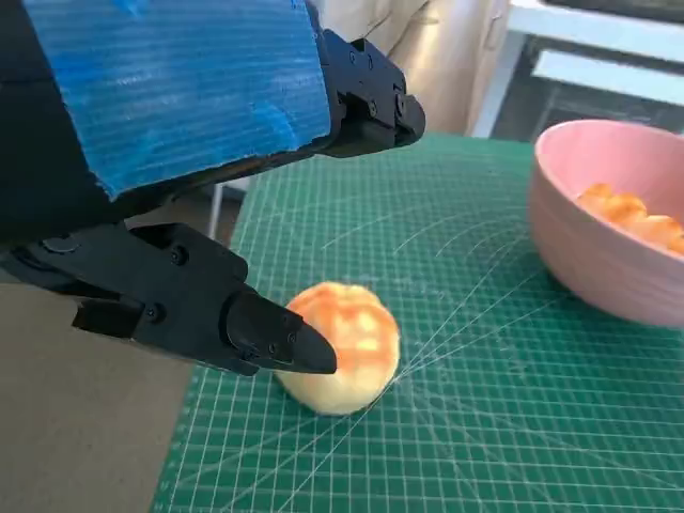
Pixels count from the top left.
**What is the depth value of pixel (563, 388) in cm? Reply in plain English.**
26.6 centimetres, roughly.

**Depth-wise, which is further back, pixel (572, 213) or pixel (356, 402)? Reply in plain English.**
Pixel (572, 213) is deeper.

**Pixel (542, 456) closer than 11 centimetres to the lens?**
No.

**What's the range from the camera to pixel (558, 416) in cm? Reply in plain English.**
Somewhere near 25.2 centimetres.

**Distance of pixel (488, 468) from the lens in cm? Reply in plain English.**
Its depth is about 22.5 centimetres.

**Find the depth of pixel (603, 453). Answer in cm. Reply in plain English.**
23.9 centimetres or so.

